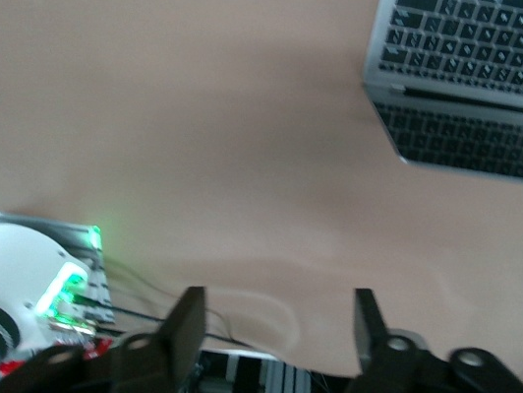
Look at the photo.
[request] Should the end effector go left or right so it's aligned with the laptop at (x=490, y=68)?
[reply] right
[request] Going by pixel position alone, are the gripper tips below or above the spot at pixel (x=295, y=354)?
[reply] above
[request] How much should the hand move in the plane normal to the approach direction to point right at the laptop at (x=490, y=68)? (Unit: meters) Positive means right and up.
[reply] 0.206, 0.138
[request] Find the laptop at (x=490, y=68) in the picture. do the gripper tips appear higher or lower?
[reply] lower
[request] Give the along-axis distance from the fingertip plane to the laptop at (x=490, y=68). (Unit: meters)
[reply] 0.249
